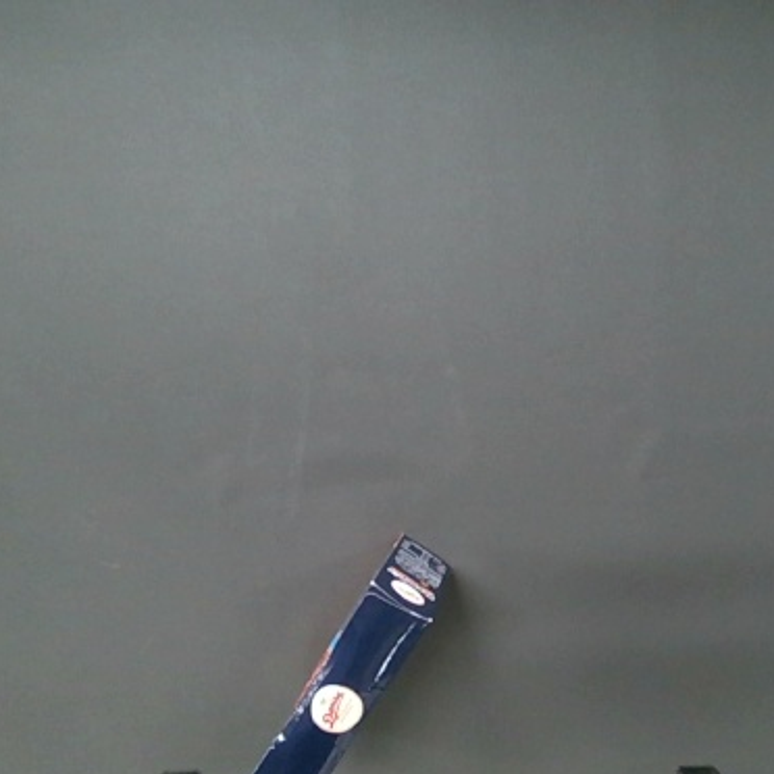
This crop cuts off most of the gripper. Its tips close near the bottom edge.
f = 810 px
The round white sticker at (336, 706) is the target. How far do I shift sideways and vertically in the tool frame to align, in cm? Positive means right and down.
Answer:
(-7.9, 11.5)
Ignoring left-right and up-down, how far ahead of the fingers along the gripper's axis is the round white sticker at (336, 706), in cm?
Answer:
30.1
